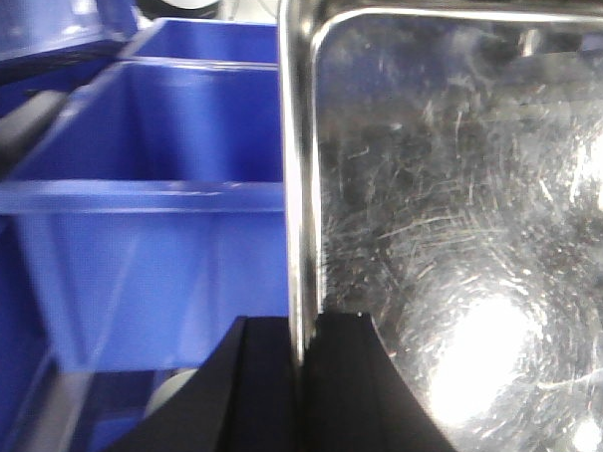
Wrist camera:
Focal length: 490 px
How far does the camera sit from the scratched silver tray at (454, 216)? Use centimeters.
18.6 cm
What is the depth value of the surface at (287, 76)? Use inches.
5.4 in
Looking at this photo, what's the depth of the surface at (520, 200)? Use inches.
7.4 in
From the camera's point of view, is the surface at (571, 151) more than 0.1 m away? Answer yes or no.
yes
